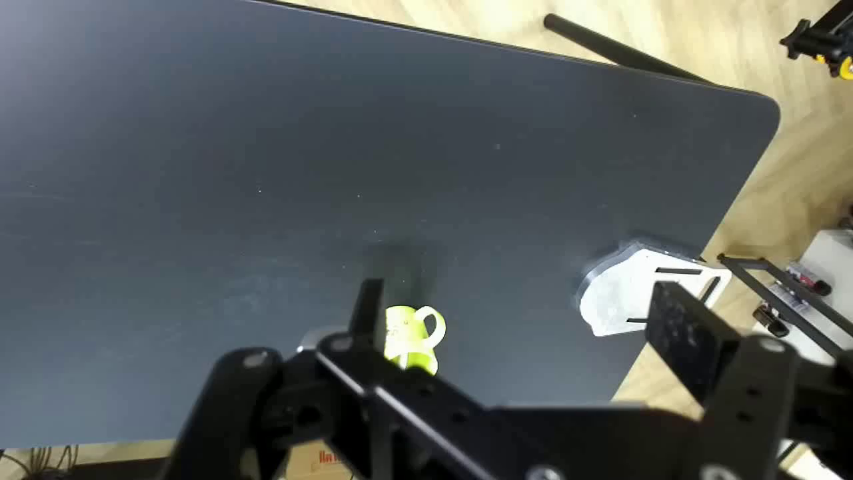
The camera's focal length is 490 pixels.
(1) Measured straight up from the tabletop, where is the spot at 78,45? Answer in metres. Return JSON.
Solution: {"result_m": 0.000}
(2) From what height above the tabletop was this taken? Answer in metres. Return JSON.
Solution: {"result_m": 0.562}
